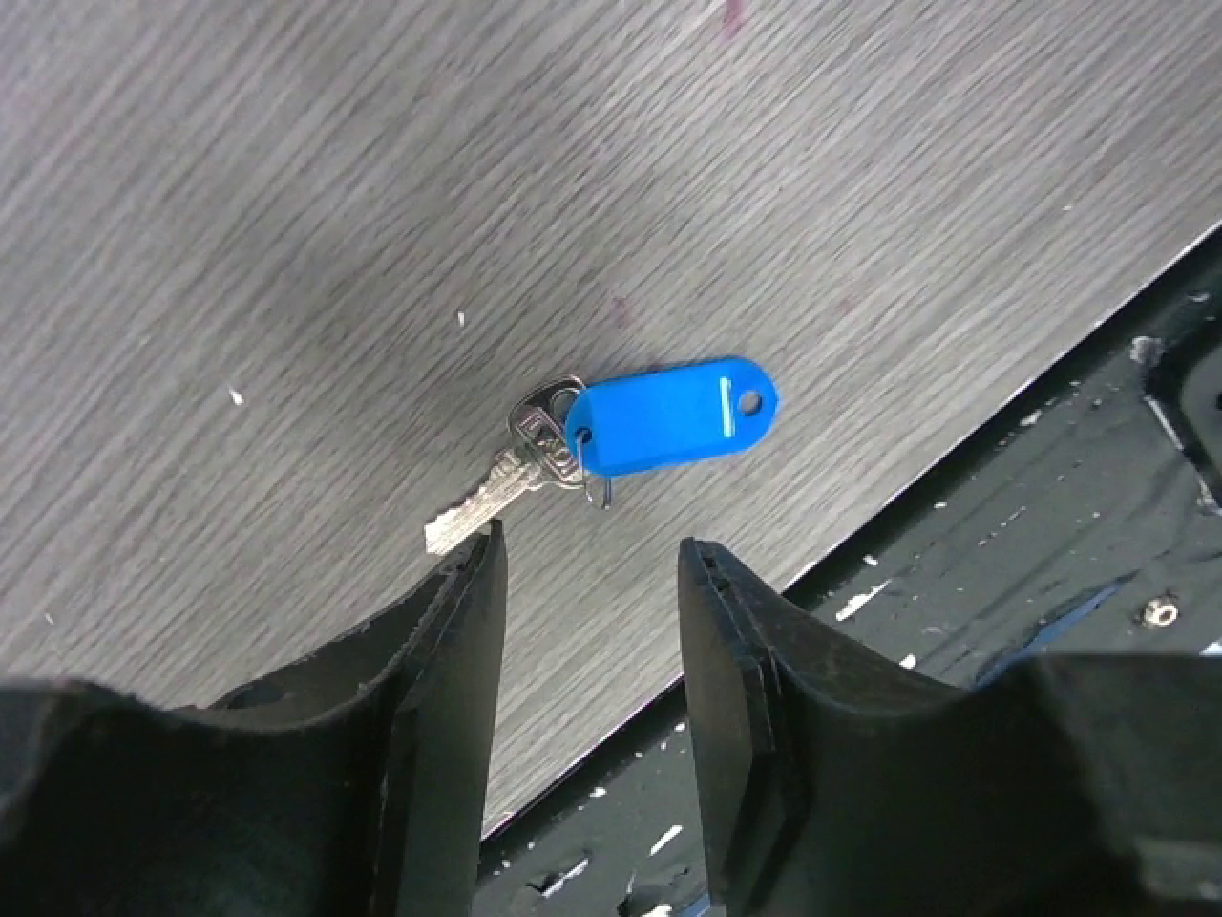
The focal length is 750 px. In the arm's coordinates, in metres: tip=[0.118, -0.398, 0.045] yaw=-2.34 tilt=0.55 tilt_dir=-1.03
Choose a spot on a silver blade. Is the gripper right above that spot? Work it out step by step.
Silver blade: pixel (516, 476)
Spot straight below the gripper: (577, 500)
Offset right in the image ≈ -0.014 m
Offset up in the image ≈ 0.007 m
Image right, in the arm's axes = (cos(yaw), sin(yaw)) = (cos(-2.34), sin(-2.34)) = (-0.696, -0.718)
Image up, in the arm's axes = (-sin(yaw), cos(yaw)) = (0.718, -0.696)
Move = offset right × image right + offset up × image up = -0.014 × (-0.696, -0.718) + 0.007 × (0.718, -0.696) = (0.015, 0.005) m
Target = tip + move = (0.118, -0.398) + (0.015, 0.005) = (0.133, -0.393) m
Distance to move = √(0.015² + 0.005²) = 0.016 m
Lined up (within 0.02 m)? 0.016 < 0.02, so yes
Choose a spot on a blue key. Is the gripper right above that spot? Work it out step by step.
Blue key: pixel (697, 411)
Spot straight below the gripper: (577, 500)
Offset right in the image ≈ 0.027 m
Offset up in the image ≈ 0.023 m
Image right, in the arm's axes = (cos(yaw), sin(yaw)) = (cos(-2.34), sin(-2.34)) = (-0.696, -0.718)
Image up, in the arm's axes = (-sin(yaw), cos(yaw)) = (0.718, -0.696)
Move = offset right × image right + offset up × image up = 0.027 × (-0.696, -0.718) + 0.023 × (0.718, -0.696) = (-0.002, -0.035) m
Target = tip + move = (0.118, -0.398) + (-0.002, -0.035) = (0.116, -0.433) m
Distance to move = √((-0.002)² + (-0.035)²) = 0.035 m
Lined up (within 0.02 m)? 0.035 ≥ 0.02, so no
